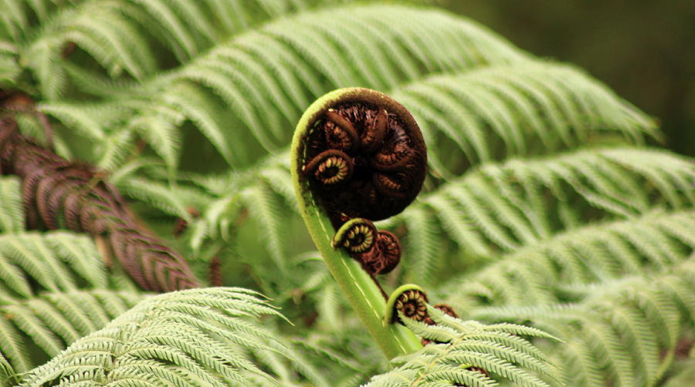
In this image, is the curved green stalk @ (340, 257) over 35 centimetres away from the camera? yep
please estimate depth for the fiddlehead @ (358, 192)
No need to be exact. From the lens, the fiddlehead @ (358, 192) is about 54 centimetres away.
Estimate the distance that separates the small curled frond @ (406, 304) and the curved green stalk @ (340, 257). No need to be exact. The actual distance between the small curled frond @ (406, 304) and the curved green stalk @ (340, 257) is close to 5 centimetres.
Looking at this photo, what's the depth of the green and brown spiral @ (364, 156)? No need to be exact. Relative to the camera, the green and brown spiral @ (364, 156) sits at a depth of 54 centimetres.
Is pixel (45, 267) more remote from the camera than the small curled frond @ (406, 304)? yep
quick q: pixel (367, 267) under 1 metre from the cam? yep
